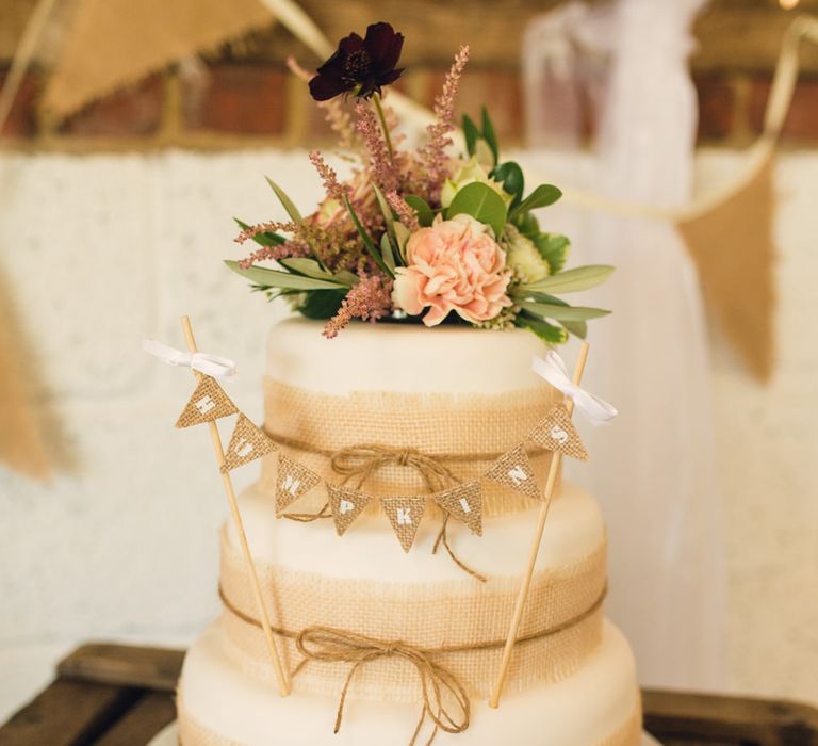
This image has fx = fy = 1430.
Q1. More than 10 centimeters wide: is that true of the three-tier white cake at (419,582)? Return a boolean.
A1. true

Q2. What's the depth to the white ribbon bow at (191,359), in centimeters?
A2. approximately 71.0 centimeters

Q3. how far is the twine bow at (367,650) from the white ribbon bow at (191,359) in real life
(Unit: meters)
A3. approximately 0.169 meters

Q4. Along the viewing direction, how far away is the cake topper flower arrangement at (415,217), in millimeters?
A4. approximately 713 millimeters

